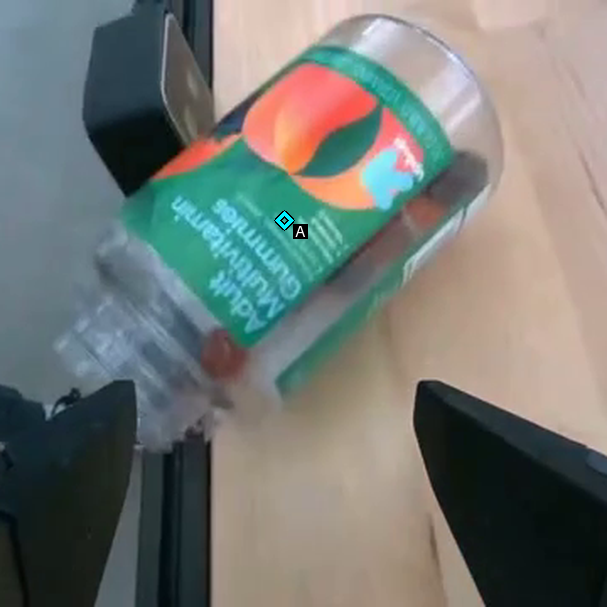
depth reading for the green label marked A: 4.4 in.
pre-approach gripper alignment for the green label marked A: 0.0 in to the right, 1.3 in up.
